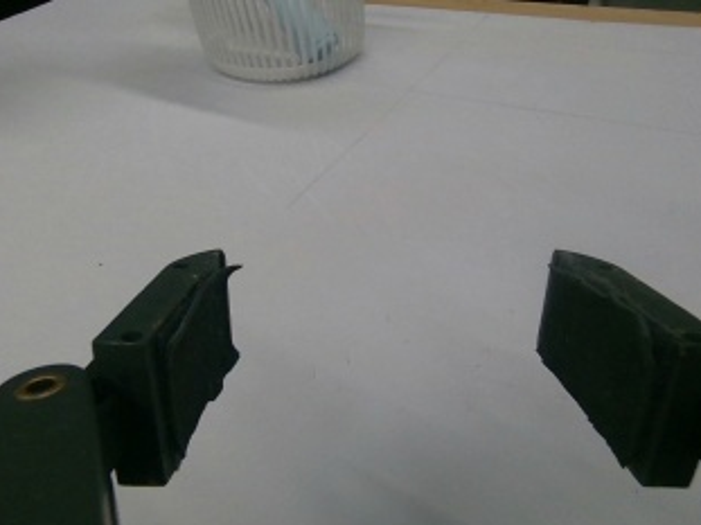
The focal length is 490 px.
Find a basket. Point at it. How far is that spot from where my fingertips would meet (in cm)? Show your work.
Where the fingertips would meet: at (385, 298), depth ≈ 11.2 cm
Basket: at (278, 37), depth ≈ 31.3 cm
Ahead = object depth - fingertip depth = 31.3 - 11.2 = 20.1 cm
Right of the fingertips ≈ -5.2 cm
Down from the fingertips ≈ -15.6 cm
Straight-line distance = √(ahead² + right² + down²) = √(20.1² + (-5.2)² + (-15.6)²) = 26.0 cm
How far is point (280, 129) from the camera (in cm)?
29.3
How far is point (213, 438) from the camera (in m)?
0.155
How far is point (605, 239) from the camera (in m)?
0.202
